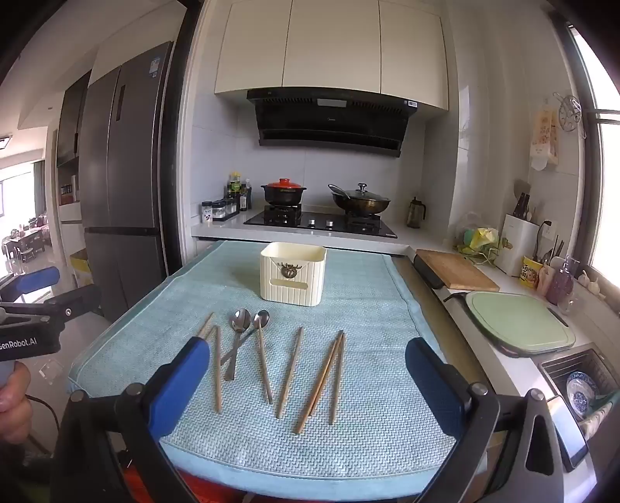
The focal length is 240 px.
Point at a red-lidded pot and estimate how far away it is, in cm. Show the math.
Position in the image: (283, 192)
Edge pixels: (264, 192), (302, 192)
Span in pixels = 302 − 264 = 38 px
Actual span ≈ 20.2 cm
Distance from the camera = focal length × actual span / span in pixels = 240 × 20.2 / 38 = 127.6 cm
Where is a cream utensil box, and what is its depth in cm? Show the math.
Position in the image: (291, 269)
Edge pixels: (260, 270), (323, 277)
Span in pixels = √((323 − 260)² + (277 − 270)²) = 63 px
Actual span ≈ 15.8 cm
Distance from the camera = focal length × actual span / span in pixels = 240 × 15.8 / 63 = 60.2 cm
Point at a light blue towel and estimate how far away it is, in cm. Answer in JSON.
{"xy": [384, 447], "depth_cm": 25.6}
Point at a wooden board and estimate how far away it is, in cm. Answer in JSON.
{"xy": [455, 269], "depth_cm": 69.5}
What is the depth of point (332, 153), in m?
1.399
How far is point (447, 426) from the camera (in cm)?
6.2
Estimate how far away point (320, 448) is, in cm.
25.9
